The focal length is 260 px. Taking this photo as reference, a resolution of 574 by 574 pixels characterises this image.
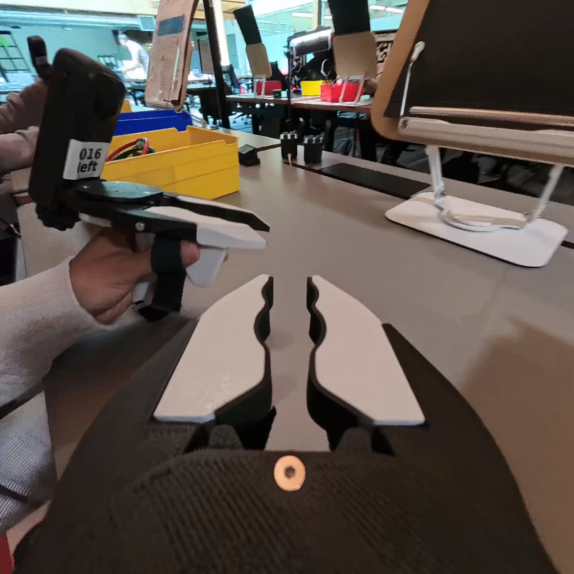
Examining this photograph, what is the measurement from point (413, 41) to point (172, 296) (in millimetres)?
434

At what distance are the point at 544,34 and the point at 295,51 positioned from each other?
218.9 cm

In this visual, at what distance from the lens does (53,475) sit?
0.241m

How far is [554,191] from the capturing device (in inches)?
91.80

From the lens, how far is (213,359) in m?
0.080

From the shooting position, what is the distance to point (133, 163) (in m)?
0.409

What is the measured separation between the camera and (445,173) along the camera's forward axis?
6.229 feet

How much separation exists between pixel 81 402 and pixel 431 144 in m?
0.472

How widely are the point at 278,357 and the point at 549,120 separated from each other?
1.151 ft

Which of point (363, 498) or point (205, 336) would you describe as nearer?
point (363, 498)

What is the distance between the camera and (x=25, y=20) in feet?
13.973

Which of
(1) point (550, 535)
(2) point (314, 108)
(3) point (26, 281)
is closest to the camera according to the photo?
(1) point (550, 535)

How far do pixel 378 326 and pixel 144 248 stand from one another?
198 millimetres

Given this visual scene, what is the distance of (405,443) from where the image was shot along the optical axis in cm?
5.8

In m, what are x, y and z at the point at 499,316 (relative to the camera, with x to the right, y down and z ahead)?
(0.218, 0.031, 0.264)

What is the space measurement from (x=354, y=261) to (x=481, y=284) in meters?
0.150

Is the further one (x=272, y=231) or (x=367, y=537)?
(x=272, y=231)

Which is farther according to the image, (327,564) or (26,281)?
(26,281)

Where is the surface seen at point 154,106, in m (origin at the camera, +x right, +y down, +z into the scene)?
(-0.546, -0.741, 1.103)

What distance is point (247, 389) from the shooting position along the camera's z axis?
70 mm

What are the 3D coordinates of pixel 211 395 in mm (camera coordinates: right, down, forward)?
(-20, 29, 69)

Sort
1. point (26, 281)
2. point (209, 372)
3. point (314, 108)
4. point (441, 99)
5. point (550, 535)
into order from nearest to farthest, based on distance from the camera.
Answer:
point (209, 372)
point (550, 535)
point (26, 281)
point (441, 99)
point (314, 108)

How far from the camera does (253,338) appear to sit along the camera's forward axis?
87mm
